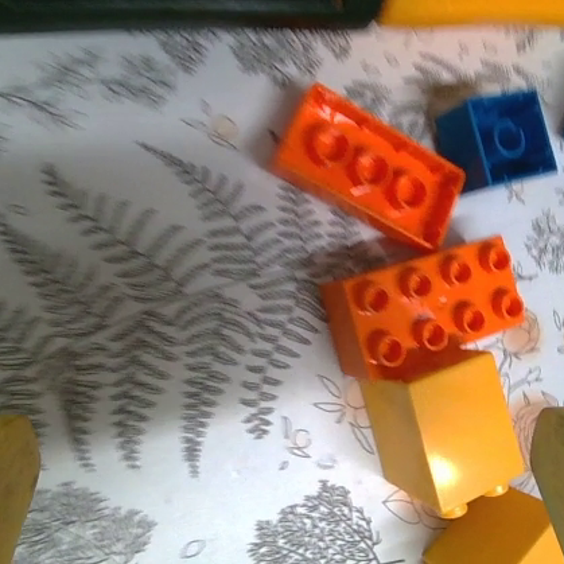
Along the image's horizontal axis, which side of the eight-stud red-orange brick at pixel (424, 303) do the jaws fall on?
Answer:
left
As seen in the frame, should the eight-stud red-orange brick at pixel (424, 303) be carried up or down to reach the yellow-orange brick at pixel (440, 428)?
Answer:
down
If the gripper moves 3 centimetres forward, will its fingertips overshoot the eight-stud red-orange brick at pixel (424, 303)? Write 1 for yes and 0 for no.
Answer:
0
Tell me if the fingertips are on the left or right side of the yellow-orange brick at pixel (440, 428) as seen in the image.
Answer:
left
